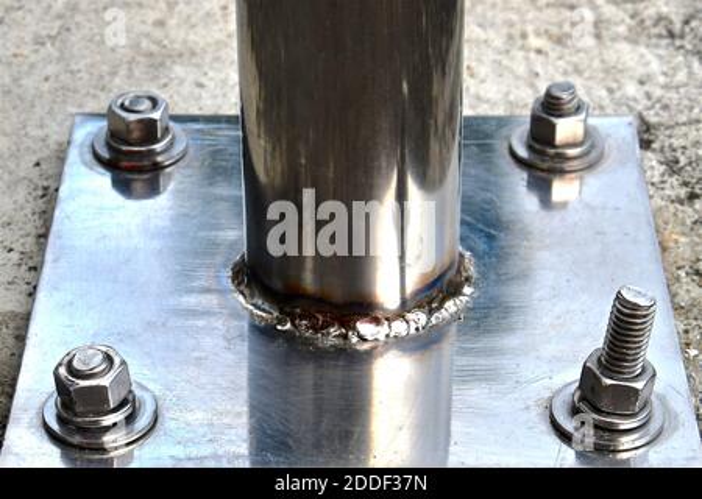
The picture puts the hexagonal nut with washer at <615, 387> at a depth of 57.2 centimeters.
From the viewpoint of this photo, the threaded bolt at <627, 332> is 56.7 centimeters away.
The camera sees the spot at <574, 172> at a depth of 67.1 centimeters.
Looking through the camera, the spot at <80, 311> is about 61.7 centimeters away.
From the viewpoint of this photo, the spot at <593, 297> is 62.2 centimeters away.
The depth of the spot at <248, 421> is 58.2 centimeters.
